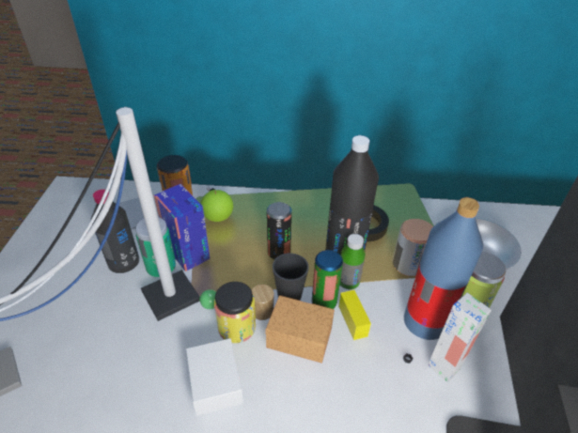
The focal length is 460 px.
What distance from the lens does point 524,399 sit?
0.661m

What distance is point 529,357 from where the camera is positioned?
66.5 centimetres

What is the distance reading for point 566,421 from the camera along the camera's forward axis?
1.621ft

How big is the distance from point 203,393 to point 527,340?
51.1 centimetres

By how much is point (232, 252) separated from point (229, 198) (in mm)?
134

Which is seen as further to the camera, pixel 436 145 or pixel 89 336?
pixel 436 145

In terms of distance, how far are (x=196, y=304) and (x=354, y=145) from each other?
0.451 metres

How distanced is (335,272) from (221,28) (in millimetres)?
817

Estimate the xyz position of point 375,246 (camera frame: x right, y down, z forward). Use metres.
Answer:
(0.202, 0.070, 1.066)

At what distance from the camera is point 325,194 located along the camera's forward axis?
1.203m

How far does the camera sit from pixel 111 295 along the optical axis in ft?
3.124

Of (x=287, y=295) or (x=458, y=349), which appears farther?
(x=287, y=295)

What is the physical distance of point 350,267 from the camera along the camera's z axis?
92.3 centimetres

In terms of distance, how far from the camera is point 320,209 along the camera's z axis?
1.158 metres

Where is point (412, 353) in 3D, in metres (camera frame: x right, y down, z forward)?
(0.233, 0.260, 0.863)

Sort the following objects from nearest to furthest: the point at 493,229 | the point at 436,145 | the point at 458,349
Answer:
the point at 458,349 → the point at 493,229 → the point at 436,145

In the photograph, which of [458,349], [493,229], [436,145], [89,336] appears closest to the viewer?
[458,349]

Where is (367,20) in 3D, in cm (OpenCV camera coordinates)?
(21.2, -53.2, 124.2)

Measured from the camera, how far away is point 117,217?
912mm

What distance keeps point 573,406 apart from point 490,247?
1.962ft

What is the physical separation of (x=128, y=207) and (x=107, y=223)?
252 millimetres

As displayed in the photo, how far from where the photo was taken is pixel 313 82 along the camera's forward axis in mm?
1373
